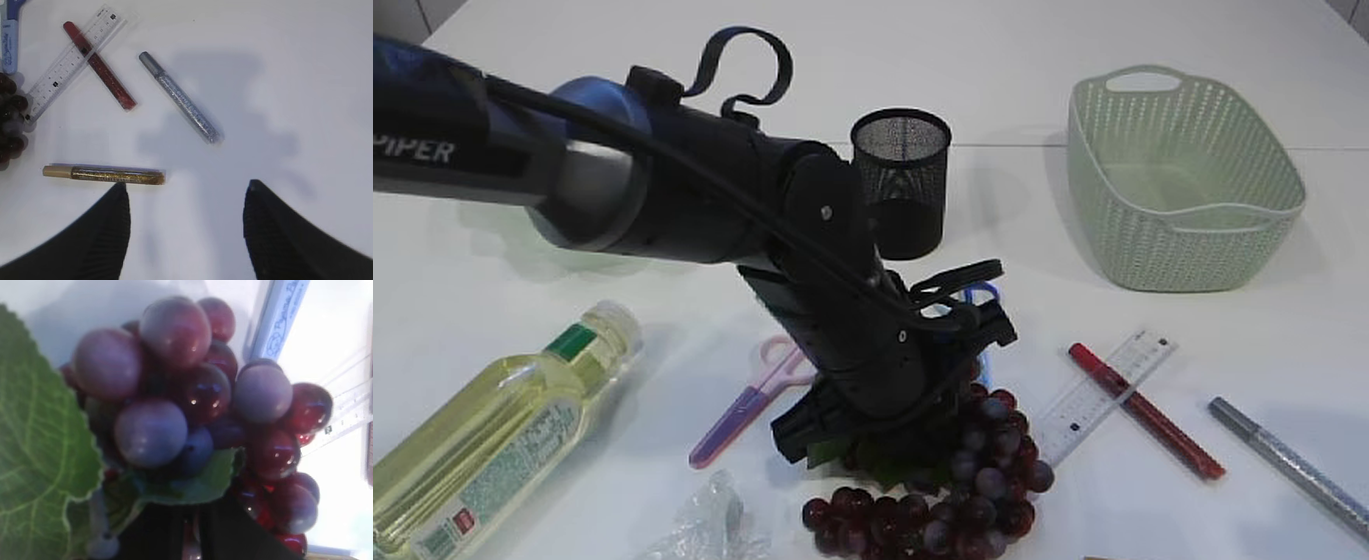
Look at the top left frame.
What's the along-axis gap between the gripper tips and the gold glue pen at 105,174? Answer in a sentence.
The gold glue pen at 105,174 lies ahead of the gripper tips, along the gripper axis, by 15.6 cm.
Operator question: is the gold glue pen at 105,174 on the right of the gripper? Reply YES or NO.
NO
